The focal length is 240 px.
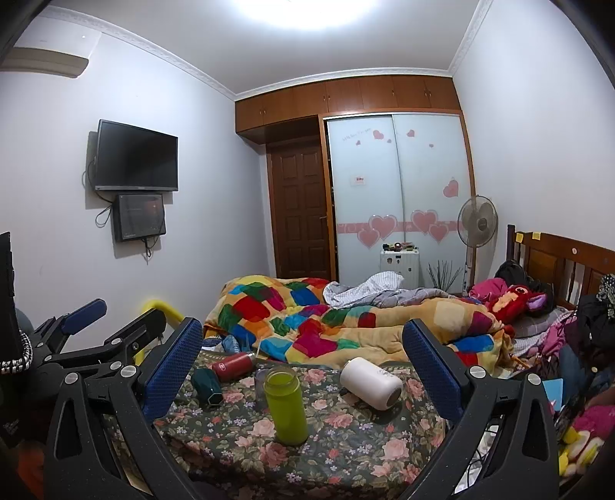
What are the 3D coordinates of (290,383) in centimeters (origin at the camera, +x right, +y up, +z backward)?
(-1.6, -20.7, -34.4)

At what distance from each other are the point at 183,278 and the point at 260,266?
4.765 feet

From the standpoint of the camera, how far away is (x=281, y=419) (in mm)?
345

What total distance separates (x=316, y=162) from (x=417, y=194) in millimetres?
1416

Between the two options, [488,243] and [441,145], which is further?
[441,145]

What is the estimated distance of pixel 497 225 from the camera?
1507 mm

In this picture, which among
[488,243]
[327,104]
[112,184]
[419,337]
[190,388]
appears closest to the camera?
[419,337]

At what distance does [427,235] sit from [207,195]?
2.177 metres

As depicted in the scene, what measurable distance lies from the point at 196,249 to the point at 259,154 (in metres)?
1.850

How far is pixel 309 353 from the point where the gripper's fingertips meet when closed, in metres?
0.759

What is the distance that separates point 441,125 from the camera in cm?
186.5

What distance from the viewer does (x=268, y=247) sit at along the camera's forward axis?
336.9 centimetres

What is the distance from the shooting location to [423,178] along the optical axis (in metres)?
2.055

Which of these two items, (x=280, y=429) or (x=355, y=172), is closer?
(x=280, y=429)

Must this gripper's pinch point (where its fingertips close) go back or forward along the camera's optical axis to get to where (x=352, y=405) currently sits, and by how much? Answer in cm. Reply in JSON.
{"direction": "forward", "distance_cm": 32.7}

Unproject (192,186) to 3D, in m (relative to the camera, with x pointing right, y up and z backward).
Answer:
(-0.937, 0.595, -1.870)

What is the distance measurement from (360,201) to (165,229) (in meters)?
1.803

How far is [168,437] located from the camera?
1.182ft

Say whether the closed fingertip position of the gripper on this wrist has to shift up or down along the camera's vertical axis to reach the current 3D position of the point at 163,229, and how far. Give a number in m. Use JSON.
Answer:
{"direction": "up", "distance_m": 0.210}

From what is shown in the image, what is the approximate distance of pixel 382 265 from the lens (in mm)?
2022

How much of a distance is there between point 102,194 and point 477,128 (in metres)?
3.005

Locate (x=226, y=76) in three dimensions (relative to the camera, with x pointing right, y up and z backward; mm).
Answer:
(-772, 1861, -1881)

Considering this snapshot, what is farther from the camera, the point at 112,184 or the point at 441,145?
the point at 441,145

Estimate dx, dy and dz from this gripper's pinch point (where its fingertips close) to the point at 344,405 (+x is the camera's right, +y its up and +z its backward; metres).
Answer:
(0.102, -0.310, -0.331)

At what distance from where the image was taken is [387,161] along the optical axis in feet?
7.020

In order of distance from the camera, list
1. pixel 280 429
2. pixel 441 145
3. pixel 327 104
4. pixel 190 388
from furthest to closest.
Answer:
1. pixel 327 104
2. pixel 441 145
3. pixel 190 388
4. pixel 280 429

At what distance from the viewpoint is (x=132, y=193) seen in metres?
1.188
